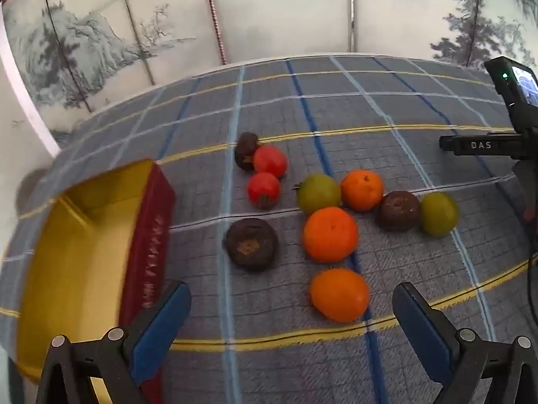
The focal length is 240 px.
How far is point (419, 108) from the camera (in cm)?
35.1
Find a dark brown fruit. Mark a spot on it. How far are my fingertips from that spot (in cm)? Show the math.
Where the fingertips would meet: at (290, 274), depth ≈ 13.1 cm
Dark brown fruit: at (251, 243), depth ≈ 18.6 cm
Forward = object depth - fingertip depth = 18.6 - 13.1 = 5.5 cm
Right of the fingertips ≈ -3.0 cm
Down from the fingertips ≈ -1.0 cm
Total distance = √(forward² + right² + down²) = √(5.5² + (-3.0)² + (-1.0)²) = 6.3 cm
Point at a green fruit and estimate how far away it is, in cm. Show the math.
Location: (319, 192)
Edges: (296, 199), (339, 186)
Size in the image = √((339 - 296)² + (199 - 186)²) = 45 px
Actual size ≈ 4.0 cm
Depth = focal length · actual size / size in the image = 240 · 4.0 / 45 = 21.3 cm
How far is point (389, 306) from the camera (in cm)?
16.5
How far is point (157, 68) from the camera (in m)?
0.856
